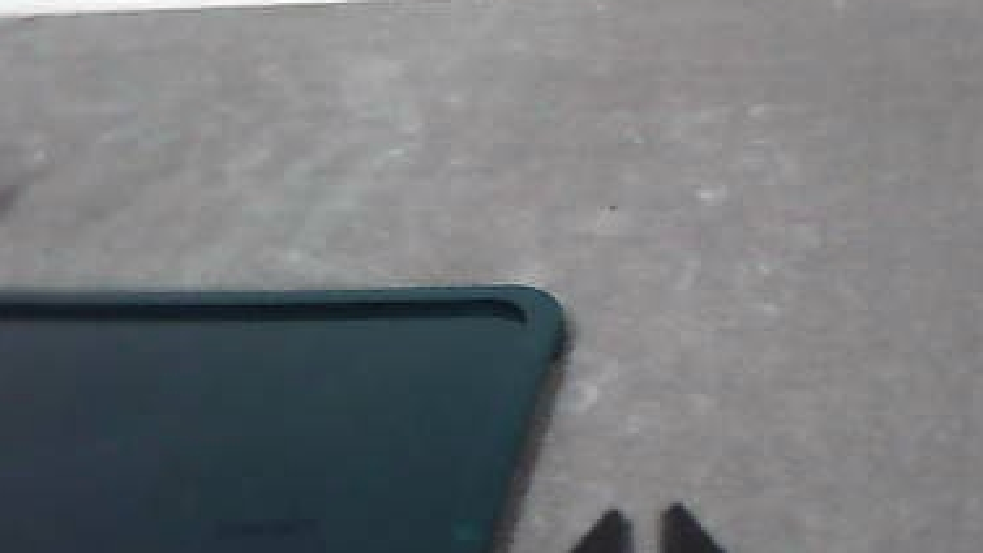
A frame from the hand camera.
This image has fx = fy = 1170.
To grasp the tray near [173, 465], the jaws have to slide left.
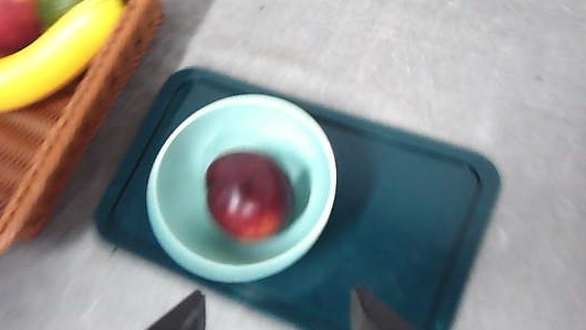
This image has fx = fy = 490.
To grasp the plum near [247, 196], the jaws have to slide left.
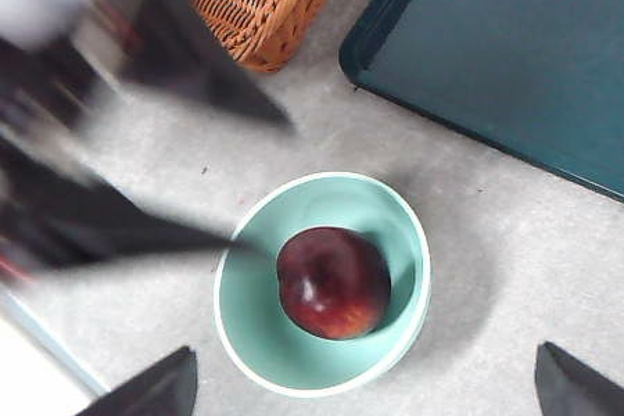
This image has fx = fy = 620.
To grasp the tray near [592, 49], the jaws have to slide right.
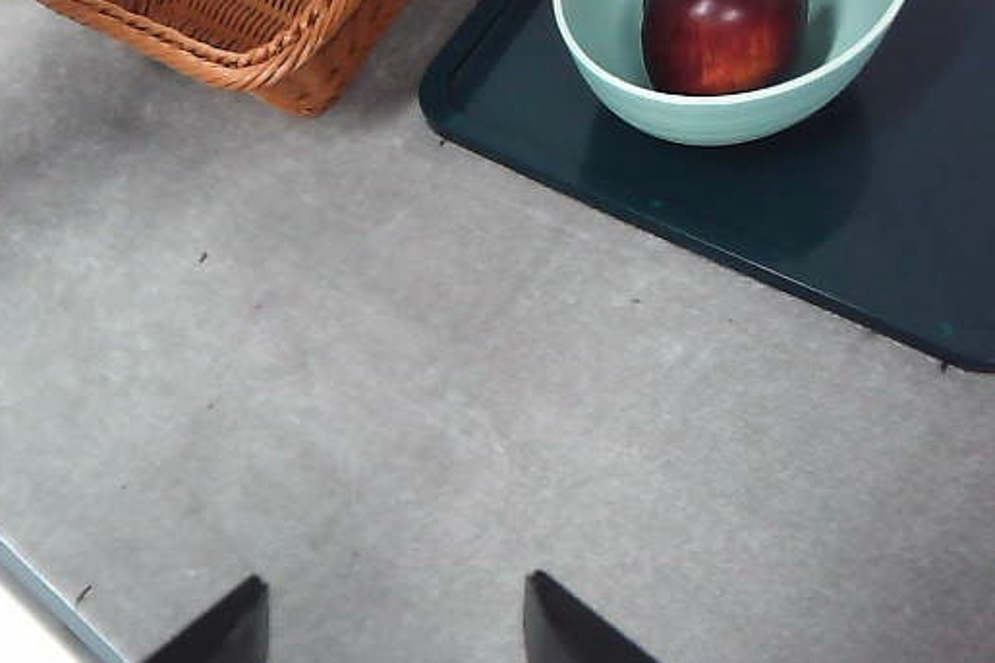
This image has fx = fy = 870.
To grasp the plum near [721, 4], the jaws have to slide right.
